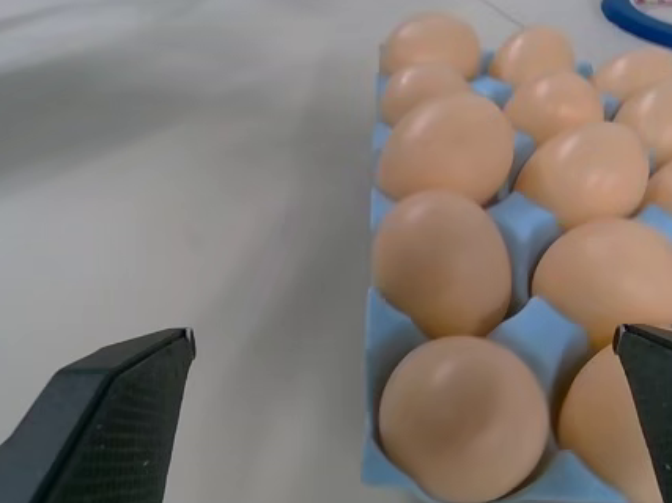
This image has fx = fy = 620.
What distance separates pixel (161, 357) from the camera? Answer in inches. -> Depth: 3.6 inches.
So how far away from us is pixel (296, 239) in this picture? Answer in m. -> That's 0.247 meters.
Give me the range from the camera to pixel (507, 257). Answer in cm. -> Roughly 18.6 centimeters from the viewpoint.
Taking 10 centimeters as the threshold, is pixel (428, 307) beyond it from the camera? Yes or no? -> Yes
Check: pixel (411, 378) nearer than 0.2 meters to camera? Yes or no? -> Yes
